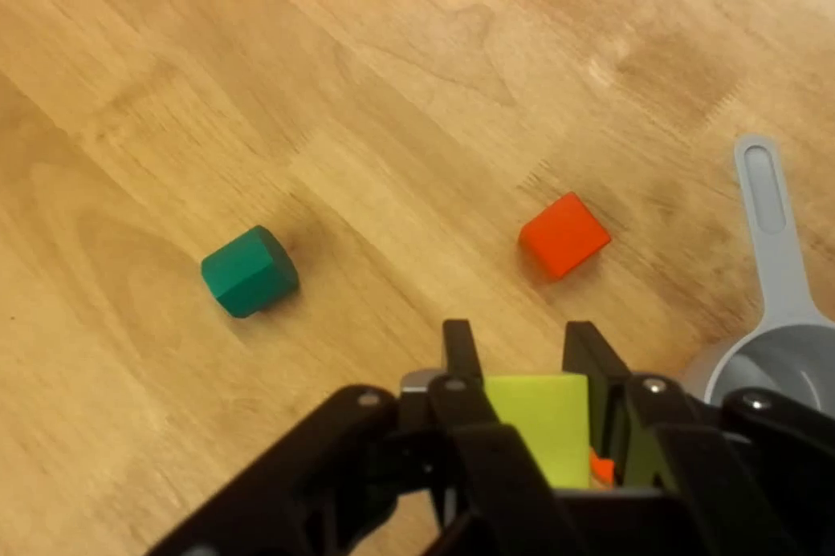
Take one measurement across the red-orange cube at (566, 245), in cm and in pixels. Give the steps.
Physical size ≈ 3.4 cm
Opposite edges: (540, 211), (581, 264)
Size in pixels = √((581 - 540)² + (264 - 211)²) = 67 px
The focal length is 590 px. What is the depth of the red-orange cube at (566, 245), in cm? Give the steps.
Depth = focal length × physical size / size in pixels = 590 × 3.4 / 67 = 29.9 cm
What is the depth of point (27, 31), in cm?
37.6
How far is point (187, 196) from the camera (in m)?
0.35
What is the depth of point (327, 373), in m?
0.34
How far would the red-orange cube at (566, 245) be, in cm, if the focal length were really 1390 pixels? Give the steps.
Depth = focal length × physical size / size in pixels = 1390 × 3.4 / 67 = 70.5 cm
